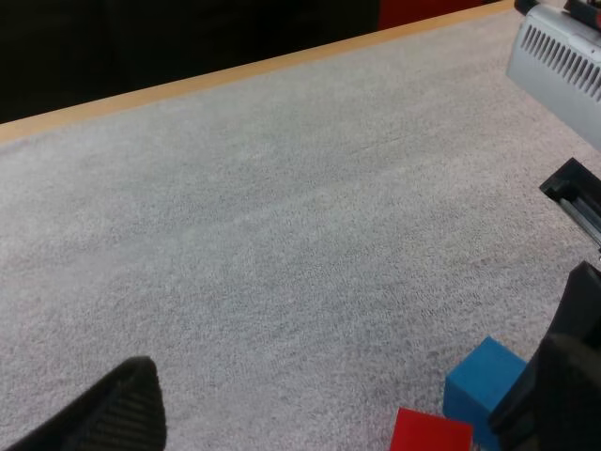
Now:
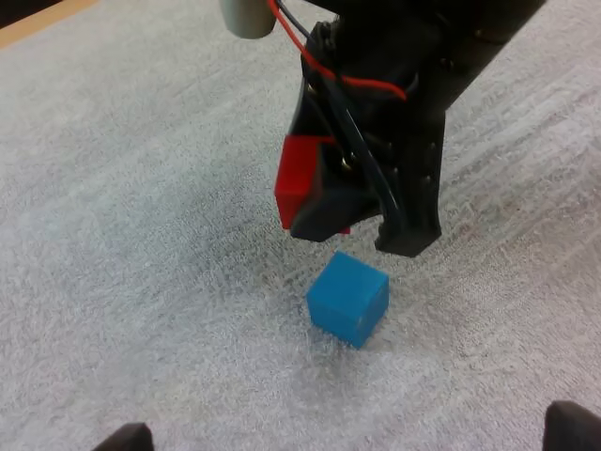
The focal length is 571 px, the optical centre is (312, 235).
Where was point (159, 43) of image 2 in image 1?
[346, 106]
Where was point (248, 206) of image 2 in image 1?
[403, 268]
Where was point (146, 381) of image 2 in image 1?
[263, 415]
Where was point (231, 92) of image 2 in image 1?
[407, 159]
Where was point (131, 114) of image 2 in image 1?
[307, 162]
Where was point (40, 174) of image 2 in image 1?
[213, 198]
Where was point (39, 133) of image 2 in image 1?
[220, 164]
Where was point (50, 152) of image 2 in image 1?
[225, 181]
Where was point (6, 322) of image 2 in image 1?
[147, 322]
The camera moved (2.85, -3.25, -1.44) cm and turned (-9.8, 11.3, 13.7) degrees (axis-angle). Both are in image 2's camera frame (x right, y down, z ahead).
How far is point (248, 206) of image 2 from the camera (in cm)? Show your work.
Match in image 1: (403, 268)
Lens distortion: small
With the camera's turn undone = (403, 268) rotated by (9.8, -11.3, -13.7) degrees = (284, 162)
Disparity in y = 162 - 206 = -44 px
Pixels from centre = 162 - 235 = -73 px
Depth = (focal length × move down - pixels from centre × move ahead) / disparity = (571 × (-3.25) - (-73) × (-1.44)) / (-44) = (-1855.75 - 105.12) / (-44) = -1960.87 / (-44) = 44.6 cm
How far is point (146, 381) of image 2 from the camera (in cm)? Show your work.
Match in image 1: (263, 415)
Lens distortion: small
With the camera's turn undone = (263, 415) rotated by (9.8, -11.3, -13.7) degrees = (184, 336)
Disparity in y = 336 - 381 = -45 px
Pixels from centre = 336 - 235 = 101 px
Depth = (focal length × move down - pixels from centre × move ahead) / disparity = (571 × (-3.25) - 101 × (-1.44)) / (-45) = (-1855.75 - (-145.44)) / (-45) = -1710.31 / (-45) = 38.0 cm
